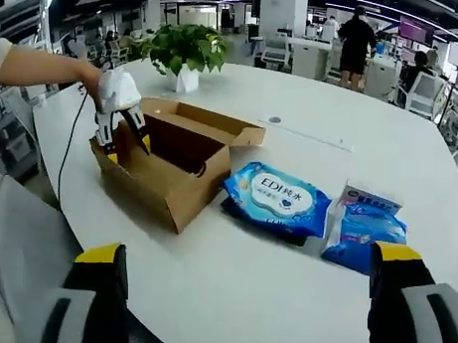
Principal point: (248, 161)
Measured from the camera, what are the coordinates of the small blue soft pack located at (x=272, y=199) along x right, y down, z forward? Please use cm.

(4.0, 7.1, 33.3)

Where would the potted plant be in the camera's coordinate system (x right, y down, z forward)? Give x, y, z in cm.

(-25.5, -39.6, 68.8)

